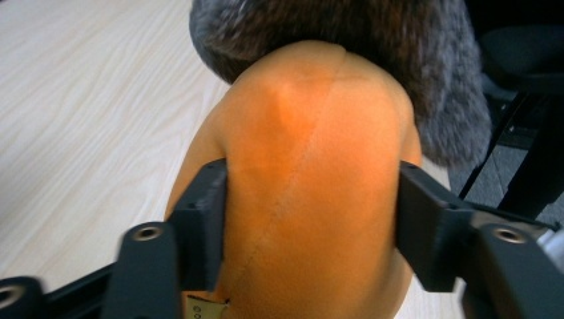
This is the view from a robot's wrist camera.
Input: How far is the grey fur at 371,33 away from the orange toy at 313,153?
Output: 6.0 centimeters
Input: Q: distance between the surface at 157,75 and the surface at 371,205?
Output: 30.8 centimeters
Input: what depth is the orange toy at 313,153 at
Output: 7.6 centimeters
